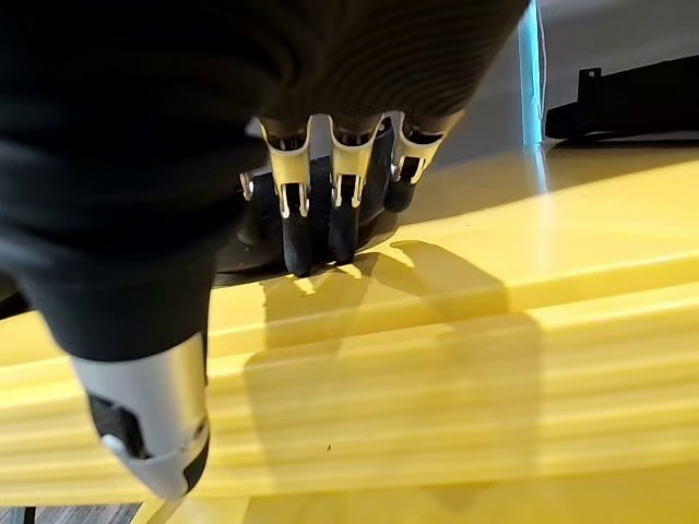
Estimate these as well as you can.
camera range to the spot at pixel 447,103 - 8.0 centimetres
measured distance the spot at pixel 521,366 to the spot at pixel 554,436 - 2.4 centimetres
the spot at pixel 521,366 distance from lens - 8.9 centimetres
